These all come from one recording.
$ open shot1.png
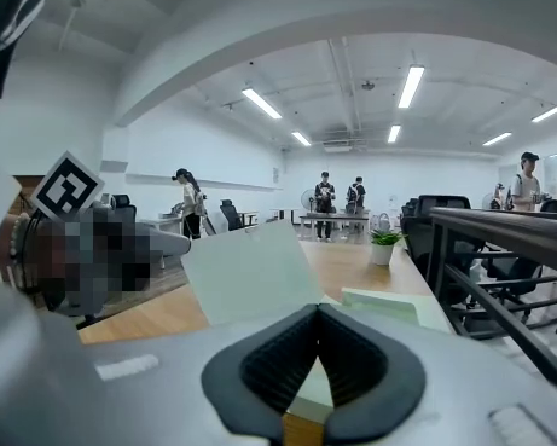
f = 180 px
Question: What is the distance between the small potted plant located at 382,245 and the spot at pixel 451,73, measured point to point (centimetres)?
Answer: Approximately 420 cm.

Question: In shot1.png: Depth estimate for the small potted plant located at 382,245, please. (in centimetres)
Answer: I'd say 70 cm.

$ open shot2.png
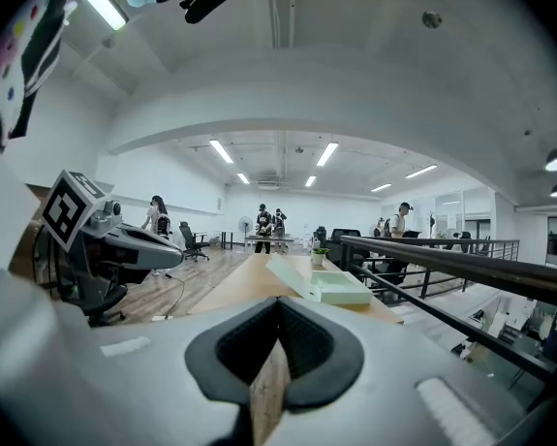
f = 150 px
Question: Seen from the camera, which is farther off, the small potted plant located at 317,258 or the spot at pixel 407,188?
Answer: The spot at pixel 407,188 is further.

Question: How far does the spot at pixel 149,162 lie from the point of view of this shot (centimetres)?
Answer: Its depth is about 264 cm.

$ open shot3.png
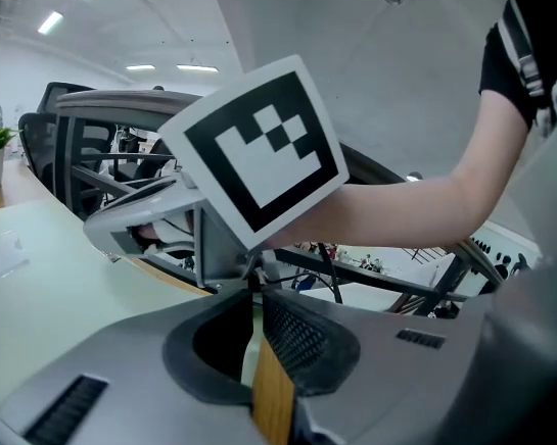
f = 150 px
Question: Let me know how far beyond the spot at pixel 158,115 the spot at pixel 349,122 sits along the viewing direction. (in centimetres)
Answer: Looks like 430 cm.

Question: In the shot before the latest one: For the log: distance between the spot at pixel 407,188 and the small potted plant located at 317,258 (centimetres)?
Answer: roughly 604 cm

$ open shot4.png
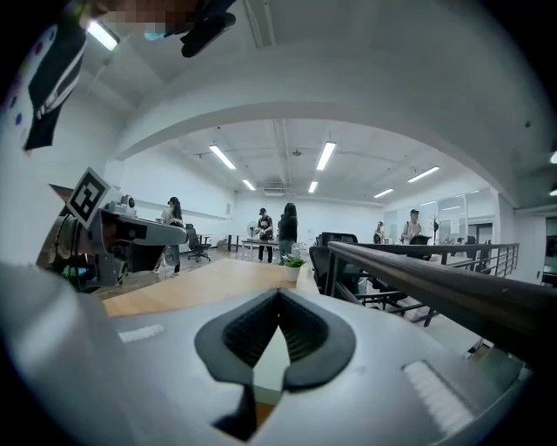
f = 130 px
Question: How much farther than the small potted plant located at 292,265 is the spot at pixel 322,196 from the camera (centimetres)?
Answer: Just about 495 cm.

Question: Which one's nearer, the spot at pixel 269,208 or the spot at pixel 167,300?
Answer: The spot at pixel 167,300 is closer to the camera.

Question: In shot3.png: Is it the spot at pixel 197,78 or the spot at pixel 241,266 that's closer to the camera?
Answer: The spot at pixel 241,266 is closer to the camera.

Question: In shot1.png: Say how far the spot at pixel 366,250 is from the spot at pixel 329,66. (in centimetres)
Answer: Around 325 cm.

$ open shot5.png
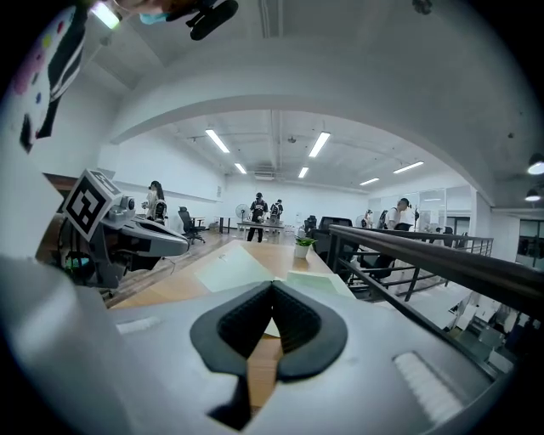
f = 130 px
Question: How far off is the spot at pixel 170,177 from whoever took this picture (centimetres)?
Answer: I'd estimate 321 cm.

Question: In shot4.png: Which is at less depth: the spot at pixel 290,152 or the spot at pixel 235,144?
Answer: The spot at pixel 235,144 is closer to the camera.

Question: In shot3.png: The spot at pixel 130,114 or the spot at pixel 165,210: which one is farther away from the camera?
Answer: The farther one is the spot at pixel 130,114.

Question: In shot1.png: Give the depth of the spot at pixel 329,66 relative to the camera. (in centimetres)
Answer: Looks like 245 cm.

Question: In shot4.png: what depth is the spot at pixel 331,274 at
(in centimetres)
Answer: 87 cm, roughly.

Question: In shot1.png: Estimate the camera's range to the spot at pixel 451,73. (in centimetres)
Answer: I'd estimate 184 cm.

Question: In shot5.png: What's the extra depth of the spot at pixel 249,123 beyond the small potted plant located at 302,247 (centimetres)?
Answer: Around 208 cm deeper.

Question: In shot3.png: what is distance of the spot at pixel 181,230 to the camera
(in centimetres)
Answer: Around 9 cm.

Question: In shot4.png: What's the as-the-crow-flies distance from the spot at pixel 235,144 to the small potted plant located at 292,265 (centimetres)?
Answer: Looks like 386 cm.

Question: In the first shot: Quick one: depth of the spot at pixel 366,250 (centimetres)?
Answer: The spot at pixel 366,250 sits about 99 cm away.

